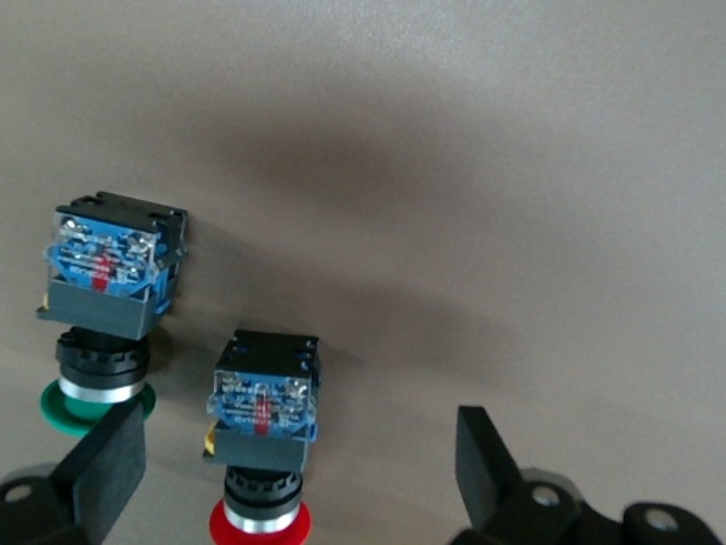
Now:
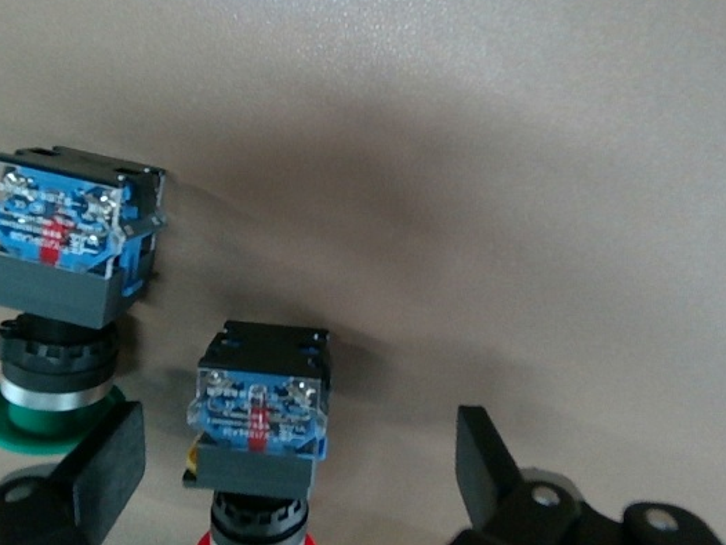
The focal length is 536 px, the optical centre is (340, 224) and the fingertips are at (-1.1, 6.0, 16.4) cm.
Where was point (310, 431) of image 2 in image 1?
[303, 419]
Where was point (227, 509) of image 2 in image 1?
[237, 480]
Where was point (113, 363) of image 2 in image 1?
[147, 365]
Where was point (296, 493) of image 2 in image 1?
[292, 467]
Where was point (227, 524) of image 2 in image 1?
[237, 492]
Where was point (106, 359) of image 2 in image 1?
[142, 362]
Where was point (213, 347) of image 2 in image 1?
[226, 352]
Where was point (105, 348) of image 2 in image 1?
[141, 354]
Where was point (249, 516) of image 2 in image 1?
[255, 485]
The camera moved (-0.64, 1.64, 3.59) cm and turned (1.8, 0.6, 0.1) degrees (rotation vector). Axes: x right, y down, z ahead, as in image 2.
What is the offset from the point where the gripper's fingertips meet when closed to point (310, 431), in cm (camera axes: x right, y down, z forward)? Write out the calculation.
Match in image 1: (303, 419)
Lens distortion: small
With the camera's turn undone = (303, 419) rotated by (-1.8, -0.6, -0.1) degrees = (297, 439)
Parallax in x = 297 - 310 = -13 px
Pixels from centre = 297 - 340 = -43 px
Depth = (focal length * move right - pixels from centre * move ahead) / parallax = (536 * (-0.64) - (-43) * 3.59) / (-13) = (-343.04 - (-154.37)) / (-13) = -188.67 / (-13) = 14.5 cm
Right of the camera = (x - centre x) * depth / focal length = (310 - 340) * 14.5 / 536 = -0.8 cm
Down from the camera = (y - centre y) * depth / focal length = (431 - 224) * 14.5 / 536 = 5.6 cm
From the fingertips = (right, down, depth) - fingertips = (-0.8, 5.6, 14.5) - (-1.1, 6.0, 16.4) = (0.3, -0.4, -1.9) cm
Between the fingers? yes
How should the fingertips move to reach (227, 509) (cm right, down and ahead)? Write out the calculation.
Match in image 1: (237, 480)
Lens distortion: small
With the camera's turn undone = (237, 480) rotated by (-1.8, -0.6, -0.1) degrees = (230, 502)
Parallax in y = 502 - 509 = -7 px, too small to triangulate
Depth by eye ~ 15.0 cm
Right of the camera = (x - centre x) * depth / focal length = (227 - 340) * 15.0 / 536 = -3.2 cm
Down from the camera = (y - centre y) * depth / focal length = (509 - 224) * 15.0 / 536 = 8.0 cm
From the fingertips = (right, down, depth) - fingertips = (-3.2, 8.0, 15.0) - (-1.1, 6.0, 16.4) = (-2.1, 2.0, -1.4) cm
Between the fingers? no
